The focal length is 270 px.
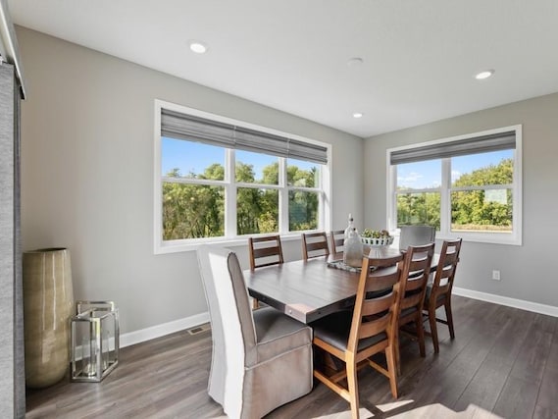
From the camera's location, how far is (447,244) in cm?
221

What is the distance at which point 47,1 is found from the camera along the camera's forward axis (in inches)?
74.6

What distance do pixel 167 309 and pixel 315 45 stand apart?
110 inches

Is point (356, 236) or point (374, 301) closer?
point (374, 301)

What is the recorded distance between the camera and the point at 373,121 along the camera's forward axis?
13.6 ft

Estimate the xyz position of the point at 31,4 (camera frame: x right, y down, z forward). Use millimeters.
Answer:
(-1654, -1376, 1926)

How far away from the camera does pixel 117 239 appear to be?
8.26 feet

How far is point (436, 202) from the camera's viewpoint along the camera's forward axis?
13.6ft

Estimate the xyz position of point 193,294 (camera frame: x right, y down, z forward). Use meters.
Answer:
(-0.90, 0.91, 2.97)

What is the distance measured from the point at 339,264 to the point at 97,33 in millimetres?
2683

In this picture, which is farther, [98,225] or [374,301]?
[98,225]

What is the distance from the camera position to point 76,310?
2.25m

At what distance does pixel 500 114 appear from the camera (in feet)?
11.3

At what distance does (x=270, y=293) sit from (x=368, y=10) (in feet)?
6.54

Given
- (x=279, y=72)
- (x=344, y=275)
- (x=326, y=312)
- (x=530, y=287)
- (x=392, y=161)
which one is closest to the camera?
(x=326, y=312)

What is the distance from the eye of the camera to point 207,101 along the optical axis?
3081 mm

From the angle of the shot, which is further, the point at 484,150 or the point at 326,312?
the point at 484,150

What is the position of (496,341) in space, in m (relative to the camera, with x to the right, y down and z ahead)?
(2.03, 1.23, 2.46)

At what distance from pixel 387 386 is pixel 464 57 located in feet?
9.07

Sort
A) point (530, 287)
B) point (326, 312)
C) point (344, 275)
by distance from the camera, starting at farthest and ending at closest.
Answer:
point (530, 287)
point (344, 275)
point (326, 312)

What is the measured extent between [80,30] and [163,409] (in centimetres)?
275

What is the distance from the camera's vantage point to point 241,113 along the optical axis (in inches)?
133

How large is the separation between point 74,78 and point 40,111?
1.25 ft
